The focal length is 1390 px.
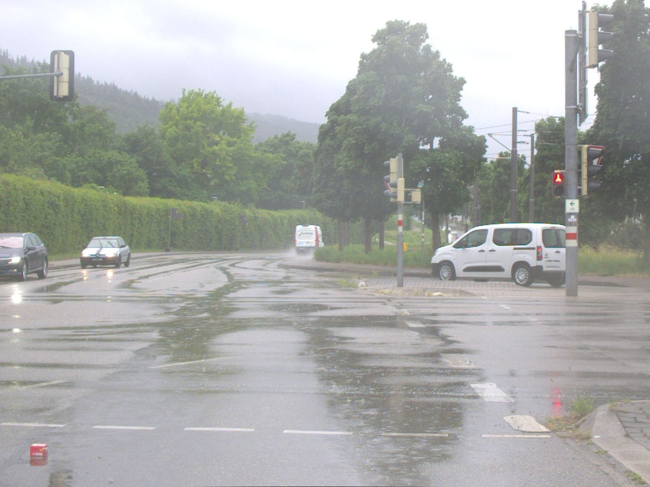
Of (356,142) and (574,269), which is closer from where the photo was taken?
(574,269)

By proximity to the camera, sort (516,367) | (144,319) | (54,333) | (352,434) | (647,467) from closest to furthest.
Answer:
(647,467)
(352,434)
(516,367)
(54,333)
(144,319)

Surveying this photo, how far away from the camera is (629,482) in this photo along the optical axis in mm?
8317

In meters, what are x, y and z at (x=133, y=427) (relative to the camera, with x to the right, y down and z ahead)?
(-1.43, 1.36, 10.37)

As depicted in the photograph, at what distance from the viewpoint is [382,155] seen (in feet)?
175

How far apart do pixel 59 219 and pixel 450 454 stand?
213 ft

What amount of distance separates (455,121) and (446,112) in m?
0.49

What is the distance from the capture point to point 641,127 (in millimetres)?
45143

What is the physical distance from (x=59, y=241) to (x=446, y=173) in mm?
27858

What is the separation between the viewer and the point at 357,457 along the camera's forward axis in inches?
357

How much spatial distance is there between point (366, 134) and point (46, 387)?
40579 mm

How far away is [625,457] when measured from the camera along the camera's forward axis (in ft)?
30.1

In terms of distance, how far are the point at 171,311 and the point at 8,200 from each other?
38.6 meters

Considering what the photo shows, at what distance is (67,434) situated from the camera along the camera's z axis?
1003 cm

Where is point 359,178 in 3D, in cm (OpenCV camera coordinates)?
(134, -252, 5431)

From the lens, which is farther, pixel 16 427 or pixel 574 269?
pixel 574 269

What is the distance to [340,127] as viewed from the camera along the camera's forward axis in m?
64.2

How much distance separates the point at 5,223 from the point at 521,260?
94.8 ft

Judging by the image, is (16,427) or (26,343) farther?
(26,343)

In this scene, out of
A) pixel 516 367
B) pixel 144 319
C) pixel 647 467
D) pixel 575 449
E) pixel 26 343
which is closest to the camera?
pixel 647 467

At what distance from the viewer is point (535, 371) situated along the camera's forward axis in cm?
1459

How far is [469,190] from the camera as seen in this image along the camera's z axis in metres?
53.1

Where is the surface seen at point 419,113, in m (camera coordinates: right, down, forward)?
(3.59, -4.91, 52.74)
